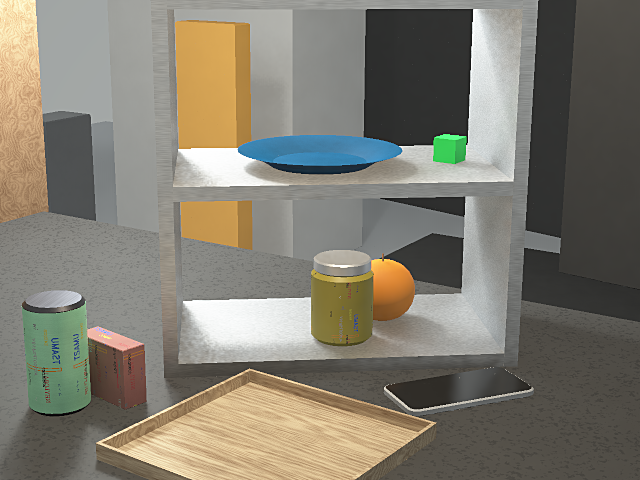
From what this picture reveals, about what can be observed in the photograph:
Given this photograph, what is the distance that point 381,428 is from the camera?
112.7 cm

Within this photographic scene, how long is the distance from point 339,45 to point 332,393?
9.823ft

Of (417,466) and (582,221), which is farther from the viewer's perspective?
(582,221)

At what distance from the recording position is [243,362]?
1.27m

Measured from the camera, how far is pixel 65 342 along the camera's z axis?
1.14 m

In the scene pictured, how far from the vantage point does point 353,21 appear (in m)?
4.10

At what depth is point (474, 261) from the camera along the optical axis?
1434 millimetres

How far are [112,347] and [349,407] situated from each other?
26.2cm

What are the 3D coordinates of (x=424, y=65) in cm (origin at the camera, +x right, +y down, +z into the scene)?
(46.9, -78.3, 488.7)

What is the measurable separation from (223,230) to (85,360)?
205.5cm

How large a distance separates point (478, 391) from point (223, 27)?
80.36 inches

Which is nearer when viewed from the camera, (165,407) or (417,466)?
(417,466)

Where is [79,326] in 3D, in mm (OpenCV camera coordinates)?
(-253, 91, 1146)

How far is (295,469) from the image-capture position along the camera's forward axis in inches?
40.91

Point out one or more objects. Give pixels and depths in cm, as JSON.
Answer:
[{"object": "tray", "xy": [267, 435], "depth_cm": 111.0}, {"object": "can", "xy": [56, 352], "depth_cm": 113.6}]

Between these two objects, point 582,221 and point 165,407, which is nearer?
point 165,407

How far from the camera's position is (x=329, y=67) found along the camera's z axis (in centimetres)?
400.0

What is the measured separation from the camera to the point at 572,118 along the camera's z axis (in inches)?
50.25
